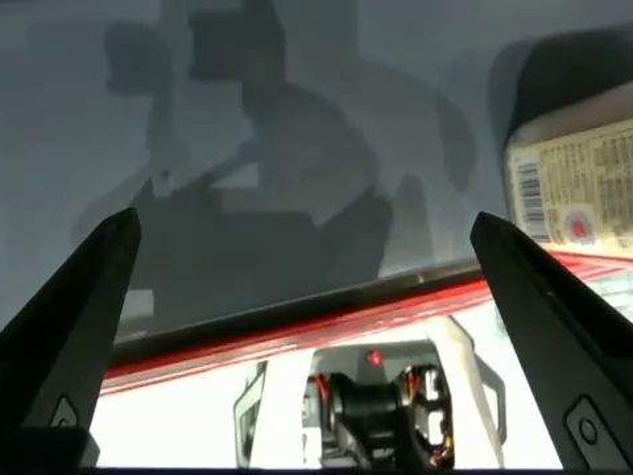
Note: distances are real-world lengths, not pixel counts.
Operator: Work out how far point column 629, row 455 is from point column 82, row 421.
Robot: 4.0 inches.
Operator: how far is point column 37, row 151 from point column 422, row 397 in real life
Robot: 35.3 inches.
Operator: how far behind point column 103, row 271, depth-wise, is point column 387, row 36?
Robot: 3.1 inches.
